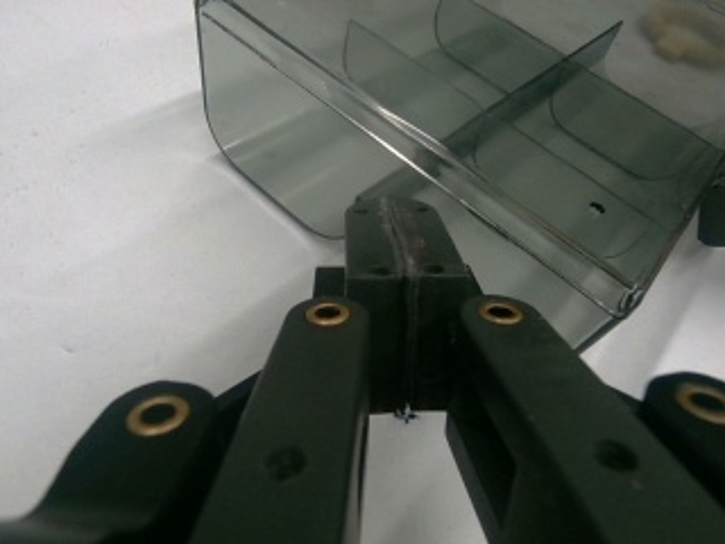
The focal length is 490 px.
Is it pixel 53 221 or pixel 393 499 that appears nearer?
pixel 393 499

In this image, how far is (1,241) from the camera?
12.3cm

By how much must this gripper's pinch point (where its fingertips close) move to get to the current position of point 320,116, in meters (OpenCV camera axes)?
(-0.014, -0.031, 0.006)

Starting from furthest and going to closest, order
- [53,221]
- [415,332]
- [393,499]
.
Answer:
1. [53,221]
2. [393,499]
3. [415,332]

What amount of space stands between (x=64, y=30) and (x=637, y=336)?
0.222 m

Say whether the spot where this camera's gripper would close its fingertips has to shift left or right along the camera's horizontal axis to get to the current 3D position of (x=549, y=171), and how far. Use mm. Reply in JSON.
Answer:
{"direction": "right", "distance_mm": 65}

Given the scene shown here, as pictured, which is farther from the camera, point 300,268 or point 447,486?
point 300,268

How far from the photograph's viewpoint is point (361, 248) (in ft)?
0.303

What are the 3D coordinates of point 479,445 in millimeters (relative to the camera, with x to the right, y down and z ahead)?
(18, 27, 77)

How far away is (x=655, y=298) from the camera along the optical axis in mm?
160

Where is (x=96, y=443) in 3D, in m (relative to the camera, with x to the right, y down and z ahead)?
(-0.031, 0.020, 0.057)

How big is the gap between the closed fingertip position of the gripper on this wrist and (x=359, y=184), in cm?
1.8

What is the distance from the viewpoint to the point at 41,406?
103 millimetres

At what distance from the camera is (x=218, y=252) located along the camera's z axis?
5.32 inches

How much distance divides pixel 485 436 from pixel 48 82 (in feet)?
0.564

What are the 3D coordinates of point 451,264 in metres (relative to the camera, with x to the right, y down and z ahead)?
(0.016, -0.001, 0.086)

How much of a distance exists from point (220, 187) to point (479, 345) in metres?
0.105

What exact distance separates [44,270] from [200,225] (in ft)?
0.131

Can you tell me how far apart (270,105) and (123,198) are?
52 mm

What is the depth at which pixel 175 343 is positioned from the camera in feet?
0.386

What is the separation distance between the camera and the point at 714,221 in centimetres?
14.7

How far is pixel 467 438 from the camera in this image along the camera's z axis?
0.079 m

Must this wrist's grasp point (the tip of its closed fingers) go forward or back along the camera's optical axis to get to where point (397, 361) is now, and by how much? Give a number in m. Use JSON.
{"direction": "back", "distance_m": 0.022}

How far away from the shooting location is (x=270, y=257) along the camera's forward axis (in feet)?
0.452

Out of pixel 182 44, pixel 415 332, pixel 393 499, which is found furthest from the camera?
pixel 182 44

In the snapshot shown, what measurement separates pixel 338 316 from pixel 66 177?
107 mm

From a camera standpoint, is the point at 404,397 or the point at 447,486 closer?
the point at 404,397
